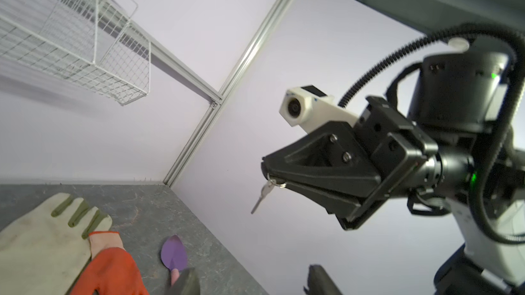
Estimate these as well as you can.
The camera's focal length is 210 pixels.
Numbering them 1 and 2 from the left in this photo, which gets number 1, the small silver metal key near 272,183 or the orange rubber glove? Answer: The orange rubber glove.
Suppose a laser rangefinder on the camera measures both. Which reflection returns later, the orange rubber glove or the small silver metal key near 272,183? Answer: The orange rubber glove.
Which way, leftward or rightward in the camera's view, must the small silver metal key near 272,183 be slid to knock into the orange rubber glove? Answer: Leftward.
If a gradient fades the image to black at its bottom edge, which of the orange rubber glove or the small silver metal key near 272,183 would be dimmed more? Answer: The orange rubber glove.
